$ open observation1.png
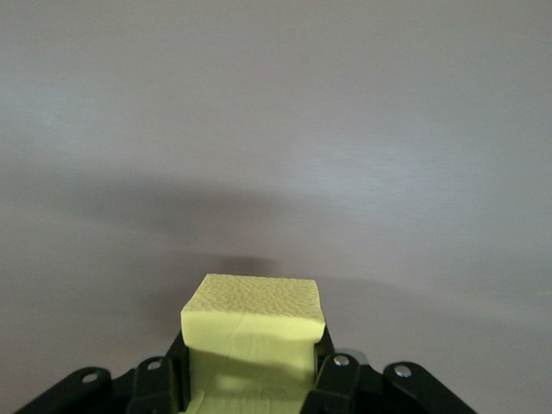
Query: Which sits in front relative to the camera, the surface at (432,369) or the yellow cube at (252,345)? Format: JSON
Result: {"result": "yellow cube at (252,345)"}
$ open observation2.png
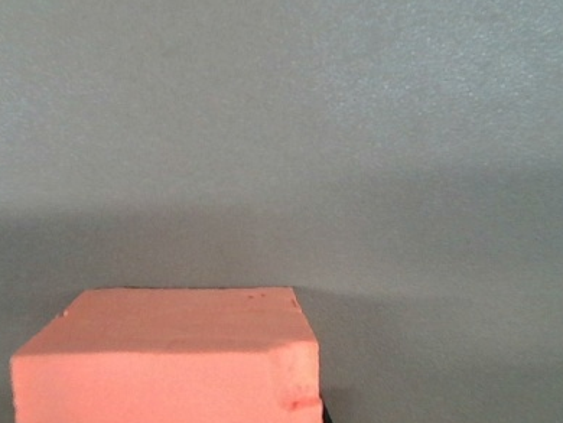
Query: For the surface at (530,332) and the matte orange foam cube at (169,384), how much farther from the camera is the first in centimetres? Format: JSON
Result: {"result_cm": 7.2}
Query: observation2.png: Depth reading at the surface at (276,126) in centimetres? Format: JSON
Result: {"result_cm": 16.5}
